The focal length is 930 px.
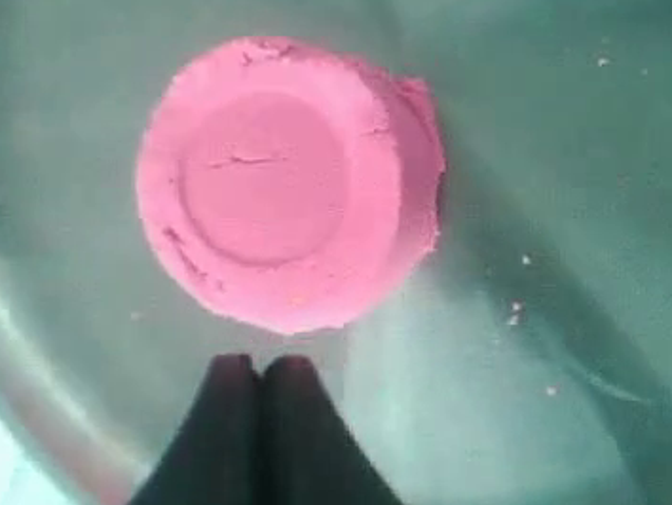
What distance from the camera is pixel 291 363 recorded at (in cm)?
11.5

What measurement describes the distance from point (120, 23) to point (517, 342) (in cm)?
12.4

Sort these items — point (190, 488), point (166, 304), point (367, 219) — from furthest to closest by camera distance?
point (166, 304), point (367, 219), point (190, 488)

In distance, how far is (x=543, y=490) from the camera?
206 mm

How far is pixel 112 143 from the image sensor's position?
23.3cm

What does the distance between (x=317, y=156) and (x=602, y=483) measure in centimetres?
8.9

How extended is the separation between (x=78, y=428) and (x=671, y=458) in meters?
0.13

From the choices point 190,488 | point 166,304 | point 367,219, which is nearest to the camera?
point 190,488

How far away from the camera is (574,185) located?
8.16 inches

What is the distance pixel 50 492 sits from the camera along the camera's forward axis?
0.796ft

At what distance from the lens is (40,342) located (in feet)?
0.77

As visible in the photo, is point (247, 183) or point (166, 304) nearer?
point (247, 183)

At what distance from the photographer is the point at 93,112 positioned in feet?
0.77

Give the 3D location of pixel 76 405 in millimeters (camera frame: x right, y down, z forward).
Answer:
(-65, 38, 232)

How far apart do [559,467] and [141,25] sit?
5.60 inches

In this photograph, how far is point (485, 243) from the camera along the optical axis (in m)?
0.21

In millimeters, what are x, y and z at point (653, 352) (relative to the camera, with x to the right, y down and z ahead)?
(65, 20, 202)

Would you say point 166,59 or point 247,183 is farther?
point 166,59

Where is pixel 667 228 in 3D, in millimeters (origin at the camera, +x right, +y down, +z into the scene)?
(68, -5, 203)

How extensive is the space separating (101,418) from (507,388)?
0.321 feet

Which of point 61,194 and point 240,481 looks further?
point 61,194

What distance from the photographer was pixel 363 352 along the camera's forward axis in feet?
0.71

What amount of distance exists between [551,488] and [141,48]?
0.14 m
